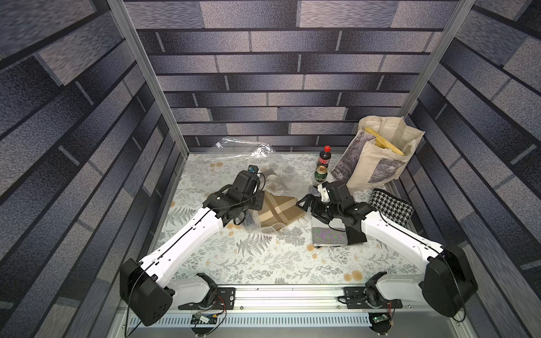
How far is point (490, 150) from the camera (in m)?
0.637
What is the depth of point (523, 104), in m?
0.549
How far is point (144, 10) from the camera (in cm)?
72.8
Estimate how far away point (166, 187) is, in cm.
107.1
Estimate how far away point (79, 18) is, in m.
0.580
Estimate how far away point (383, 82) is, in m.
0.945
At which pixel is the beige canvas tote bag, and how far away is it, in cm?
(383, 145), 92.1 cm
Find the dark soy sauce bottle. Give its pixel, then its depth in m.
(324, 158), 1.081 m
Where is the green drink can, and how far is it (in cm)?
(321, 173), 100.5 cm
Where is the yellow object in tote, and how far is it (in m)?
(378, 140), 0.933 m
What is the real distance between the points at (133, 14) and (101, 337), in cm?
110.6
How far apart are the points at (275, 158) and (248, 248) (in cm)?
54.2
